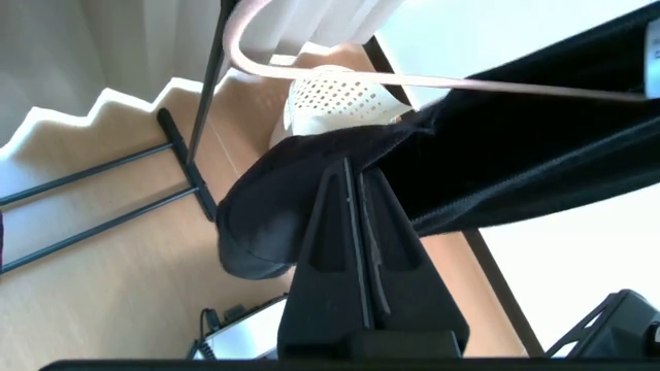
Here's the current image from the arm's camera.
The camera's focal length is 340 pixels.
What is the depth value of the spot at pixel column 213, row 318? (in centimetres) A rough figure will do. About 100 cm.
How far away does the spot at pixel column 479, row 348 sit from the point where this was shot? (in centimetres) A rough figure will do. About 141 cm.
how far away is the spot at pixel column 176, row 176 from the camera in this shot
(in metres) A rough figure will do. About 1.09 m.
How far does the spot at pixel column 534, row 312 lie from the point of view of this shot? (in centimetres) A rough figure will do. About 142 cm.
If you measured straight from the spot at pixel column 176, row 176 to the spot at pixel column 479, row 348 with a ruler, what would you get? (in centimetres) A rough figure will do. About 138 cm.
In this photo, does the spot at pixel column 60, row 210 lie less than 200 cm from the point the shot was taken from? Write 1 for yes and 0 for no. 1
